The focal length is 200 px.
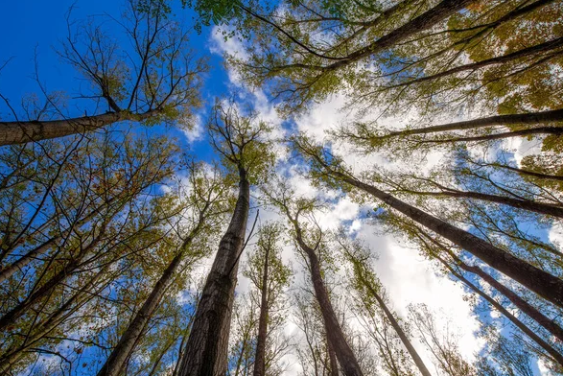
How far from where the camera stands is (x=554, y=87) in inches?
257

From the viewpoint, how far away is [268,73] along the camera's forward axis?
700cm

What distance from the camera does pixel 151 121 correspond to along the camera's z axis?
25.4ft

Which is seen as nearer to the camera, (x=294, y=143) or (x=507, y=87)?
(x=507, y=87)

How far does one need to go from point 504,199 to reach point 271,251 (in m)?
9.09

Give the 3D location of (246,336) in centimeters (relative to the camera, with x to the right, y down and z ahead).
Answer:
(-159, 679, 934)

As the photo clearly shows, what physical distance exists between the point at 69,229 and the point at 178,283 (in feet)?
19.9

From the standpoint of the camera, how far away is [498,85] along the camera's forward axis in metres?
7.04

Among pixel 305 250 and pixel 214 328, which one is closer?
pixel 214 328

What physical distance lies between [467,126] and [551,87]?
2.88 metres

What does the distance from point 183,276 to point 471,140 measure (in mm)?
11388

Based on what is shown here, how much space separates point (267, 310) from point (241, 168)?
21.8ft

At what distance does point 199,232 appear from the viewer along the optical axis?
6.72 meters

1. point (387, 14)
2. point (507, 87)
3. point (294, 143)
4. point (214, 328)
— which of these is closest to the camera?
point (214, 328)

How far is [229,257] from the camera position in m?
2.72

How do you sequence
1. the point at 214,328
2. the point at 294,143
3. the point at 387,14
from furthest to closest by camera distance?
the point at 294,143 → the point at 387,14 → the point at 214,328

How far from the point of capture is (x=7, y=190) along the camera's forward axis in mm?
5588

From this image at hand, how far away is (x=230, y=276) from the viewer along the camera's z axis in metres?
2.46

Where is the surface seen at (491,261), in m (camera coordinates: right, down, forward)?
(3.62, 1.26, 3.50)

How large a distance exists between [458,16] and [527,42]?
2265mm

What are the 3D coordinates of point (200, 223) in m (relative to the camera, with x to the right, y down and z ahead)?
(-2.60, 1.16, 6.55)

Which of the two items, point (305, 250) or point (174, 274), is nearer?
point (174, 274)

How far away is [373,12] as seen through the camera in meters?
4.84
